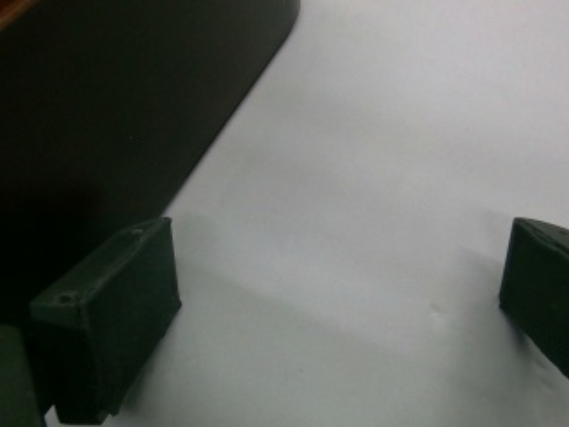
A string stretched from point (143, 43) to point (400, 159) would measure 99mm.
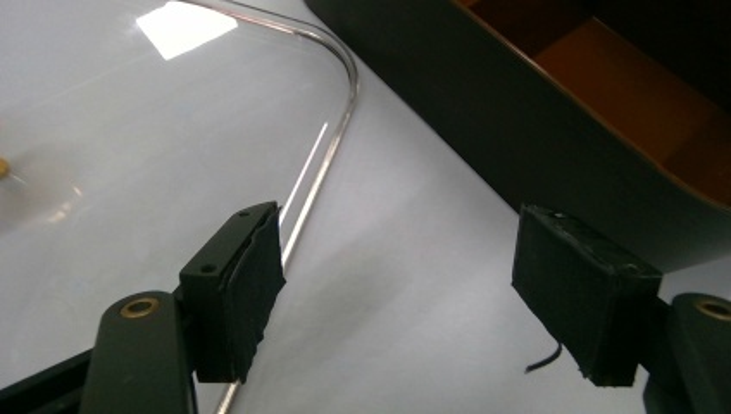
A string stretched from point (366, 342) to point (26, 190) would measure 157mm.
